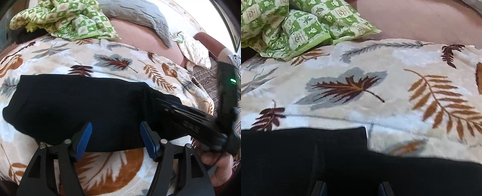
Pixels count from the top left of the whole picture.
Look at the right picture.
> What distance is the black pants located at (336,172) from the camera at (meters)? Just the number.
0.142
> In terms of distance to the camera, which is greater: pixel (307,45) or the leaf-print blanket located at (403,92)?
pixel (307,45)
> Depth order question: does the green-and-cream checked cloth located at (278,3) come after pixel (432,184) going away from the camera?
yes
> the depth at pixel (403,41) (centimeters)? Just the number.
47.7
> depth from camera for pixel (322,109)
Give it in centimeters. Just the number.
25.0
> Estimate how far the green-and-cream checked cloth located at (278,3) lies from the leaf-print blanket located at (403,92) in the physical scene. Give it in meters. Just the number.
0.398
